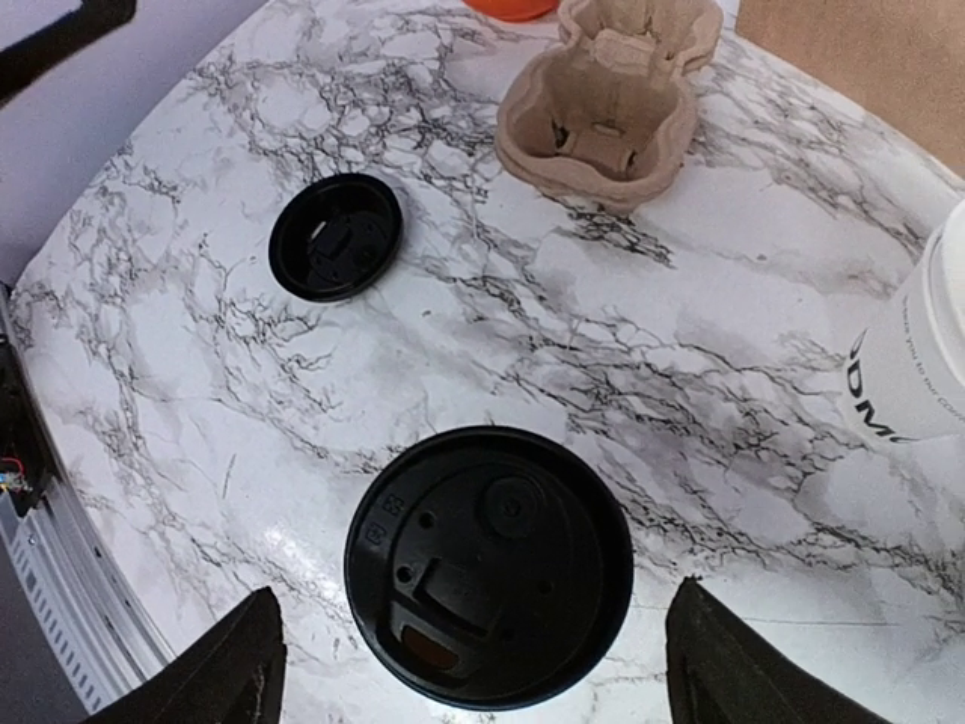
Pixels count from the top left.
forward gap from fingertips along the tool axis to the glossy black plastic lid at pixel (490, 554) = 3.8 cm
the glossy black plastic lid at pixel (490, 554) sideways distance from gripper = 0.5 cm right
